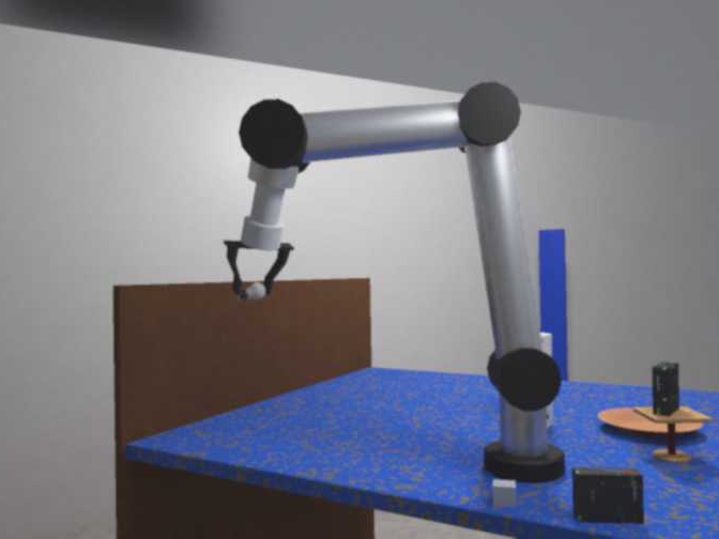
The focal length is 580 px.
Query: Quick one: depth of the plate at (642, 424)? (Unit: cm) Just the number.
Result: 126.5
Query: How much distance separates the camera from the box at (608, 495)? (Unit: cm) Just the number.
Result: 78.2
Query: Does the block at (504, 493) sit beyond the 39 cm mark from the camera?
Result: Yes
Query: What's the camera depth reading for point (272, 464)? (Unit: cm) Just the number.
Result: 105.5
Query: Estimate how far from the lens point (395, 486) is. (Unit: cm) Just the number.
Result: 93.7
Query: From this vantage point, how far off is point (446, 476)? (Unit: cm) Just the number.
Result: 97.6
